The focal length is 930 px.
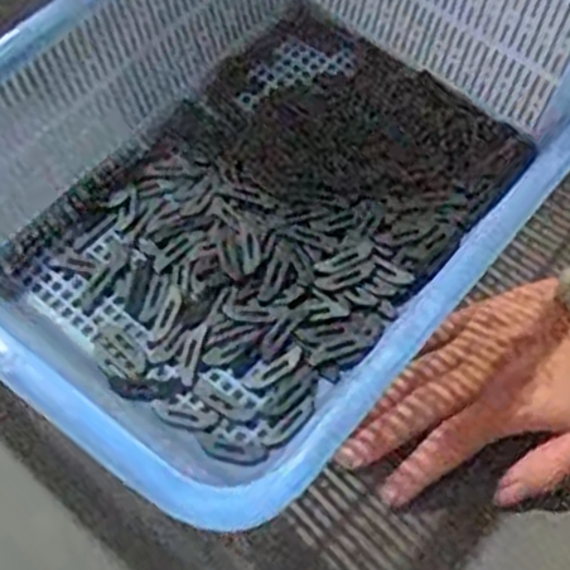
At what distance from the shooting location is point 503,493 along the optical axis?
1.485 ft

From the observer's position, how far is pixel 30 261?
519 millimetres

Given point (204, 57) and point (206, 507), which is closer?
point (206, 507)

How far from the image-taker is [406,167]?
54.1 centimetres

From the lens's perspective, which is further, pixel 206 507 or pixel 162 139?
pixel 162 139

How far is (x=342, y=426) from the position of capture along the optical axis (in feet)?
1.219

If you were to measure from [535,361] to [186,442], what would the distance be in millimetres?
177

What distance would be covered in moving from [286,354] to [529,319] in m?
0.126

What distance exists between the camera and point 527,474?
451mm

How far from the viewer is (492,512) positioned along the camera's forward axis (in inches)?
17.82

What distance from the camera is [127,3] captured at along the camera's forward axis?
0.509m

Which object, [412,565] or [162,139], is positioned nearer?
[412,565]

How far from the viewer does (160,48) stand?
0.542 m

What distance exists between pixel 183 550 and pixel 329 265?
16.8 centimetres

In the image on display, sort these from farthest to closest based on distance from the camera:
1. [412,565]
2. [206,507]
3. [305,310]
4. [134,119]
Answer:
[134,119] → [305,310] → [412,565] → [206,507]

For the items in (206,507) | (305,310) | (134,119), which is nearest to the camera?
(206,507)

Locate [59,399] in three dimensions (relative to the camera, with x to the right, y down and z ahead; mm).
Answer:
(-88, 44, 370)

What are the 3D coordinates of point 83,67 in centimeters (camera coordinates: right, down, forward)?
(-11.0, -11.9, 50.7)

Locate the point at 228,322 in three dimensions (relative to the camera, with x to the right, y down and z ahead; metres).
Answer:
(-0.030, 0.020, 0.499)

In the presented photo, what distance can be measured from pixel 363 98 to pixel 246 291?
0.153 m

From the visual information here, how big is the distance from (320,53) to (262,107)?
57 millimetres

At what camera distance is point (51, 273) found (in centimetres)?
51.6

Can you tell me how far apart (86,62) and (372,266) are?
0.631 feet
